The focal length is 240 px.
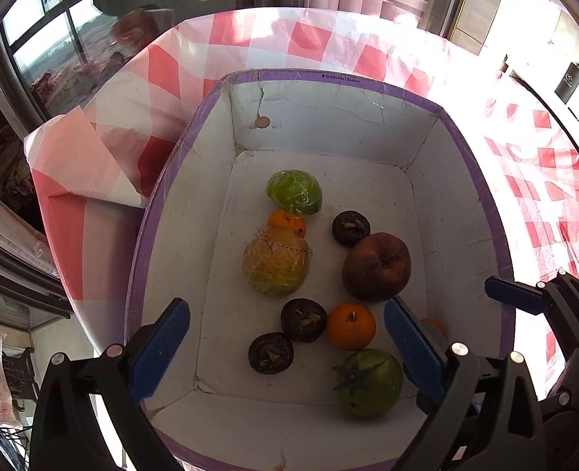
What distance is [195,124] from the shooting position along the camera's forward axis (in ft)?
0.545

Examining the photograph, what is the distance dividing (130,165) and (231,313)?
6.28 inches

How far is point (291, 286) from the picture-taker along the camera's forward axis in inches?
7.92

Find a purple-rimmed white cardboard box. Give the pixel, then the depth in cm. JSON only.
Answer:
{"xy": [366, 107], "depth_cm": 23.1}

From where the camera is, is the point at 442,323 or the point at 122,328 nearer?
the point at 122,328

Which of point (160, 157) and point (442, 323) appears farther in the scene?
point (442, 323)

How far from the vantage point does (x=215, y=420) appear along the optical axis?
0.139 m

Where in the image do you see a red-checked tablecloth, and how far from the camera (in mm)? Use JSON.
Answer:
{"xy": [165, 68], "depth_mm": 169}

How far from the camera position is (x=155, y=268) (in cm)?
13.6

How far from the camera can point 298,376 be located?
0.196 m

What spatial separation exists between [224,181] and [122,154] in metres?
0.137

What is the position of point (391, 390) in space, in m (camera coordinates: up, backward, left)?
(-0.120, -0.144, -0.079)

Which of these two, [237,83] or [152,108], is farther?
[237,83]

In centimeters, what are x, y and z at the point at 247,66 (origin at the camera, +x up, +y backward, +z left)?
(23.4, -26.8, 5.8)

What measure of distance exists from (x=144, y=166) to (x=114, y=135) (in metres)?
0.047

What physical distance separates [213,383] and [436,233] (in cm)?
28.1

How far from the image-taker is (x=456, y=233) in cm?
19.7

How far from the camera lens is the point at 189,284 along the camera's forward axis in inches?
7.38

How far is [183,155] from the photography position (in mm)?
159
